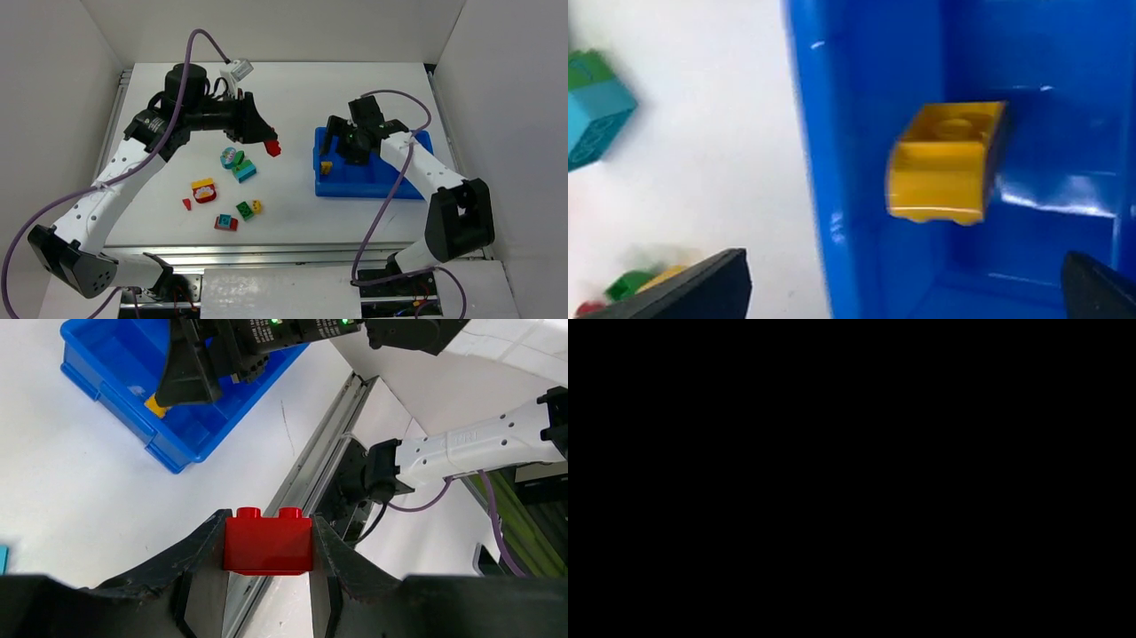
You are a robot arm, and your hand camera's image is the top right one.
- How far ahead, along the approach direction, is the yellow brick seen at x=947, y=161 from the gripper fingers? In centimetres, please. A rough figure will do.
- Approximately 4 cm
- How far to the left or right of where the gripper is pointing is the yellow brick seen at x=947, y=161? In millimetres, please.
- Right: 12 mm
